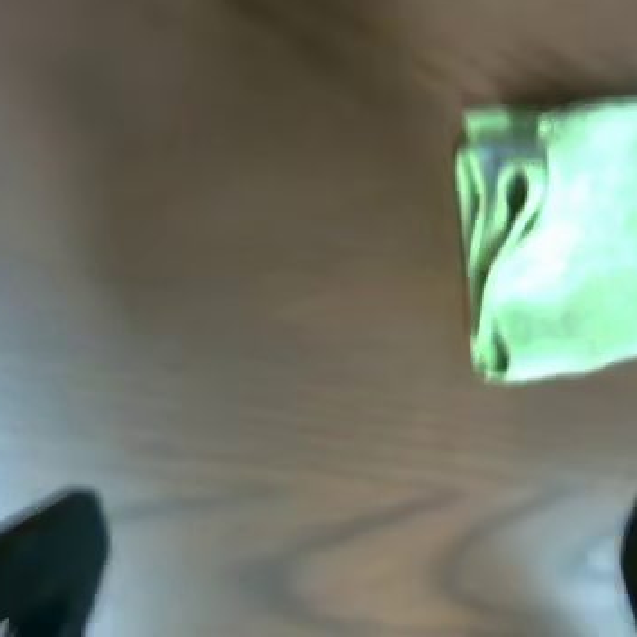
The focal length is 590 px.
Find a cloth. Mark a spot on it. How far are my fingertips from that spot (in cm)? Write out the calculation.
Where the fingertips would meet: pixel (352, 521), depth ≈ 9.5 cm
Cloth: pixel (583, 179), depth ≈ 29.6 cm
Ahead = object depth - fingertip depth = 29.6 - 9.5 = 20.1 cm
Right of the fingertips ≈ 11.6 cm
Down from the fingertips ≈ -10.3 cm
Straight-line distance = √(ahead² + right² + down²) = √(20.1² + 11.6² + (-10.3)²) = 25.4 cm
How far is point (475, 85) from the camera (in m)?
0.277
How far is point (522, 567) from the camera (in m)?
0.325
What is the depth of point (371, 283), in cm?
26.3
